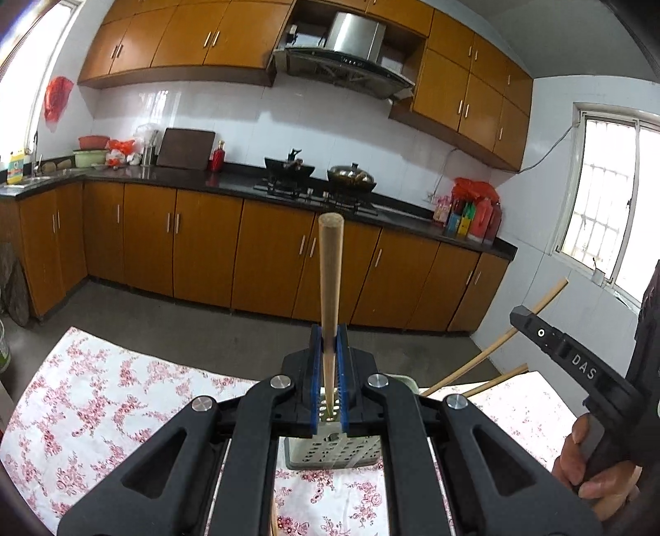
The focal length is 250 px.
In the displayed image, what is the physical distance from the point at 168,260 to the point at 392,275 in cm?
134.8

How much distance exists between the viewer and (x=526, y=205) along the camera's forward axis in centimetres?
151.6

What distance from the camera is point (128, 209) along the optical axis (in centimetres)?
109.4

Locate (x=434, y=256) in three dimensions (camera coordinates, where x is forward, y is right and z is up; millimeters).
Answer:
(1513, 662, 74)

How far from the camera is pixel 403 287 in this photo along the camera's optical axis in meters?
1.575

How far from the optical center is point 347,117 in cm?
161.4

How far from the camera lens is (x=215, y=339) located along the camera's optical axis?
1.257 metres

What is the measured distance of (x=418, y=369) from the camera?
1.449 m

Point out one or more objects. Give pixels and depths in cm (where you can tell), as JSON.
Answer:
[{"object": "lidded pot", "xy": [351, 177], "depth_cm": 144.0}, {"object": "grey perforated utensil holder", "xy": [330, 453], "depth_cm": 23.8}, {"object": "wooden chopstick", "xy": [328, 271]}]

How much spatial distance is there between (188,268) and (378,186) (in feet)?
4.757

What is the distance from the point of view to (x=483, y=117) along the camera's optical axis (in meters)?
1.361

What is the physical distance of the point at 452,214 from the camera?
1.870m

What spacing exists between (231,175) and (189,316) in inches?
37.98

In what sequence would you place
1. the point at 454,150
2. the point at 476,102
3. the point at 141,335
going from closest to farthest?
the point at 141,335
the point at 476,102
the point at 454,150

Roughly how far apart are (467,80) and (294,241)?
167.8 centimetres

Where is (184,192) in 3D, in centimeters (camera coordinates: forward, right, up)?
(113.5, -75.6, 39.3)

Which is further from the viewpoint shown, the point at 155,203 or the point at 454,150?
the point at 454,150

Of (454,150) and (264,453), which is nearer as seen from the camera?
(264,453)
